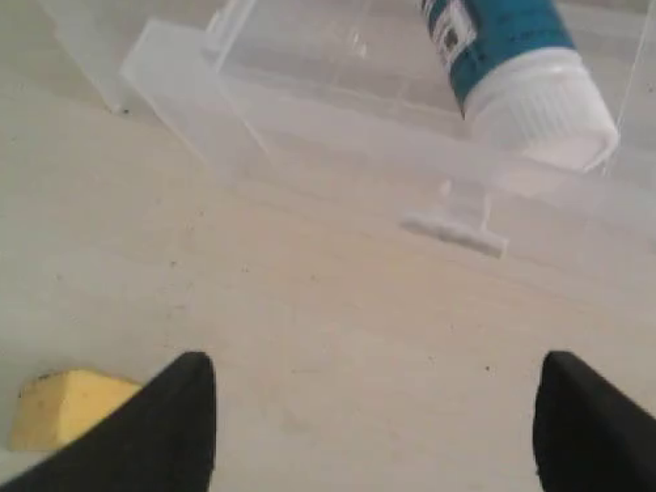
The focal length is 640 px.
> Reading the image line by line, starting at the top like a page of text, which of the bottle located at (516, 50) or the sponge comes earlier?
The bottle.
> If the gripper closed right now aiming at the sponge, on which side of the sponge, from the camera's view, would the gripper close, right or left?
Right.
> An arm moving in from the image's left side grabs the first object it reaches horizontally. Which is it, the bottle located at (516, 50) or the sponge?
The sponge.
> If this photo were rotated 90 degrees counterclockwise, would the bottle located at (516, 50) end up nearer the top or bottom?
Top.
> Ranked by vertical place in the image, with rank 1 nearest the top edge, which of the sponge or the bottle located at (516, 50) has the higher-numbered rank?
The sponge.
